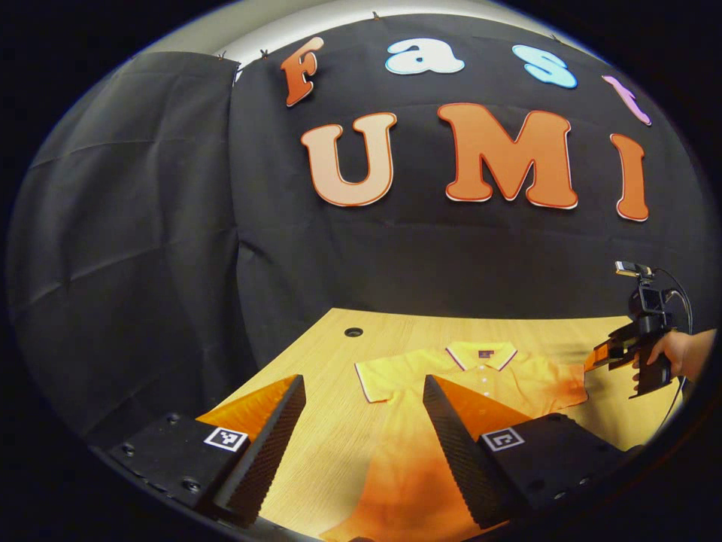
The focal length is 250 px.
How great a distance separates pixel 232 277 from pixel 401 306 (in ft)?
1.955

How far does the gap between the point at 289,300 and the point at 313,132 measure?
0.669 meters

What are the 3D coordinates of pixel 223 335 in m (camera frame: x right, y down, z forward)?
(-0.469, 0.246, 0.698)

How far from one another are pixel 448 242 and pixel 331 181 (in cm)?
40.9

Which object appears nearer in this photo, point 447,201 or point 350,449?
point 350,449

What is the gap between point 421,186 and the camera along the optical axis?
60.9 cm

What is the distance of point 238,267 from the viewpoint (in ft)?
2.581

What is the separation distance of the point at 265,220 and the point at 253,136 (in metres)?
0.377

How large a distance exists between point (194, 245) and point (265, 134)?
1.648 ft

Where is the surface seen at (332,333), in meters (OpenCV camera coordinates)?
(-0.085, 0.212, 0.691)

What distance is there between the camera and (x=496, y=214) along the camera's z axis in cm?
55.9

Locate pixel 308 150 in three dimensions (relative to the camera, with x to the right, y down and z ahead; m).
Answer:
(-0.173, -0.451, 0.692)

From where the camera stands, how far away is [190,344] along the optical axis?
574mm

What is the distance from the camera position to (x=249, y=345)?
80.2 centimetres

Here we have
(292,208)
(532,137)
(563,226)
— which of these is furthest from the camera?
(292,208)

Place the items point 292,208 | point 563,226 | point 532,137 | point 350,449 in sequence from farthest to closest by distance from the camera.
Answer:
1. point 292,208
2. point 563,226
3. point 532,137
4. point 350,449

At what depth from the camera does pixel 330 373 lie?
0.505 metres

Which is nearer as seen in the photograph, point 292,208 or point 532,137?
point 532,137

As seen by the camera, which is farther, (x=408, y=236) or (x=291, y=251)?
(x=291, y=251)

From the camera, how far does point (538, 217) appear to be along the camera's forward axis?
503mm

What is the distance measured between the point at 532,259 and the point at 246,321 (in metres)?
0.969

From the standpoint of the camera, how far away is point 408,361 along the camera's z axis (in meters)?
0.525

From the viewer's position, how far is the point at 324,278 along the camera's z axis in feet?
2.779
